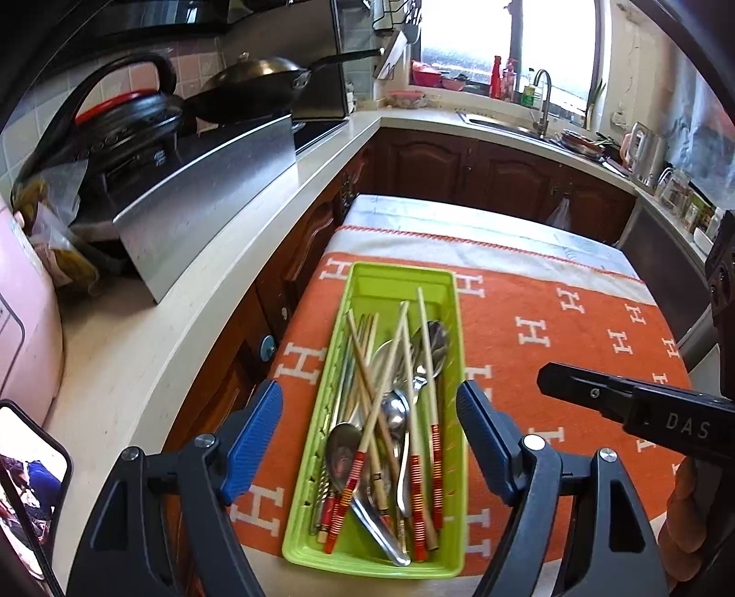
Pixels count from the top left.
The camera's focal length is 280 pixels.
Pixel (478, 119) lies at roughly 1.020 meters from the camera.
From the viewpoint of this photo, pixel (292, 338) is 0.304 meters away.
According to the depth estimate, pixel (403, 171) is 0.945 meters from the camera.
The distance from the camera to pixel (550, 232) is 0.494 meters.
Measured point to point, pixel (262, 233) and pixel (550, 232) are 0.554 meters apart.
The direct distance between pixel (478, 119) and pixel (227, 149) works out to 1.252 meters.
